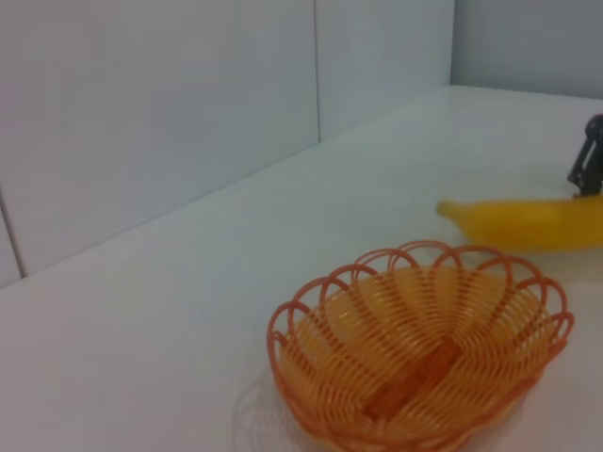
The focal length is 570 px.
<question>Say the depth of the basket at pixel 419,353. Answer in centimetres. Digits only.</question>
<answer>33.6</answer>
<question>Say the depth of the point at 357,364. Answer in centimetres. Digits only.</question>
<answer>33.1</answer>
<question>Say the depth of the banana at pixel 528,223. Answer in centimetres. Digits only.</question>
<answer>39.6</answer>
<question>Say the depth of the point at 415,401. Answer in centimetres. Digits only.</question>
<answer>30.9</answer>
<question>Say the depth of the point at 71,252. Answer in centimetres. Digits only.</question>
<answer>46.8</answer>
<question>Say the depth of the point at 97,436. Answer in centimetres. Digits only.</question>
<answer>30.8</answer>
